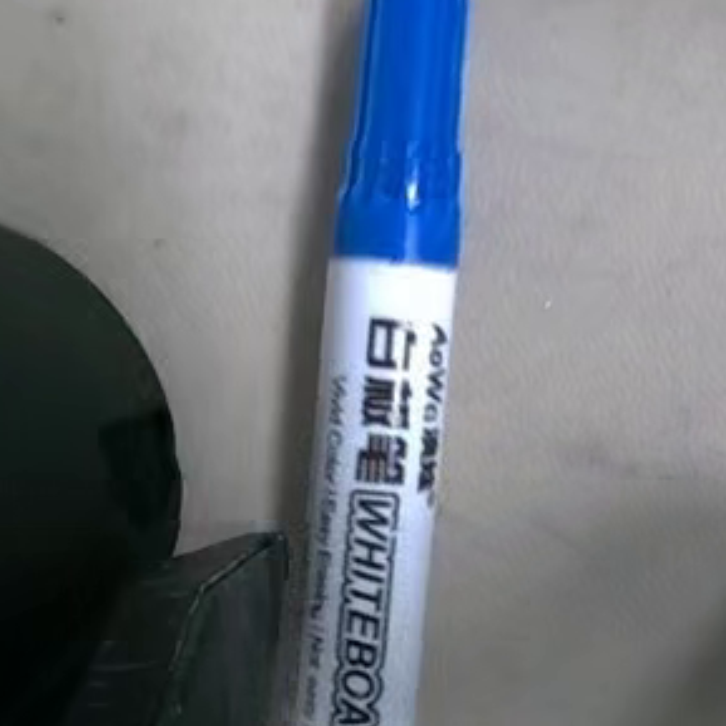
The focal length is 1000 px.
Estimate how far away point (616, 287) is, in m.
0.106
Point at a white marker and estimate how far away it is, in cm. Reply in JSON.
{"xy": [378, 516], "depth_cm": 10.4}
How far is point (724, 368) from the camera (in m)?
0.107
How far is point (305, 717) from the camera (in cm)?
10.8
